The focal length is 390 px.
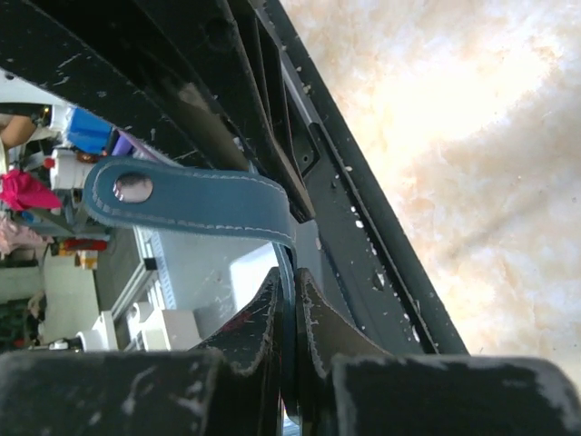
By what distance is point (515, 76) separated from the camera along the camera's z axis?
11.98 inches

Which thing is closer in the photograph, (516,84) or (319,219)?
(516,84)

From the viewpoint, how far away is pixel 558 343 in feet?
0.912

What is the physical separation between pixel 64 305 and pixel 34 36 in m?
5.716

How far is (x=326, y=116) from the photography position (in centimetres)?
47.1

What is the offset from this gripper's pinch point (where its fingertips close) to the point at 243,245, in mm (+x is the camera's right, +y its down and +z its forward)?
(-70, 20, 438)

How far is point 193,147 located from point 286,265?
50 mm

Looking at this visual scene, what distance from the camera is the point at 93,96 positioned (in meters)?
0.113

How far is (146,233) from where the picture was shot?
2.879ft

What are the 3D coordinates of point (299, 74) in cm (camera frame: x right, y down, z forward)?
(1.2, -18.7, 51.1)

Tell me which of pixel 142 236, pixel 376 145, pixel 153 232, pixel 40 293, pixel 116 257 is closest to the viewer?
pixel 376 145

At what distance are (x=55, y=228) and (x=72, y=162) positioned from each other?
304.1cm

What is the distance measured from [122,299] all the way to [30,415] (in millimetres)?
1004

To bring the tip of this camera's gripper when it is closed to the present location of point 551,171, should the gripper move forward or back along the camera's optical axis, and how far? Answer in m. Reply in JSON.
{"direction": "forward", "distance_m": 0.135}

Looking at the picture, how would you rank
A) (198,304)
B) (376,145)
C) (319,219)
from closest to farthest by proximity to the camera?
(376,145), (319,219), (198,304)

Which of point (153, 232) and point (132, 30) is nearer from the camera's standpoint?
point (132, 30)

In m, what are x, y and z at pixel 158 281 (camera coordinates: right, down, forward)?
(-0.275, 0.132, 0.826)

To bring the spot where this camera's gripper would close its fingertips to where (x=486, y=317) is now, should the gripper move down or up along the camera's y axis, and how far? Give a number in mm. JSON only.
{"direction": "down", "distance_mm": 61}

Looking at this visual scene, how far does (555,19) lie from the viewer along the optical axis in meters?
0.283

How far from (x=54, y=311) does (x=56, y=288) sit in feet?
1.149

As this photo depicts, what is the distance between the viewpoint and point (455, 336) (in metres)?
0.341

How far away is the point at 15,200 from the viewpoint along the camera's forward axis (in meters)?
2.509

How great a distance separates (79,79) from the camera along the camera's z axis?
0.354 feet

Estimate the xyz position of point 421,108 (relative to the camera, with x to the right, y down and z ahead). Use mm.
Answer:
(125, -104, 368)

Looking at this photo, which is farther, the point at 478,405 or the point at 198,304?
the point at 198,304

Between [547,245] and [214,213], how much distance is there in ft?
0.902

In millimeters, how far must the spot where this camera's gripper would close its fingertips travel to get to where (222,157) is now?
51
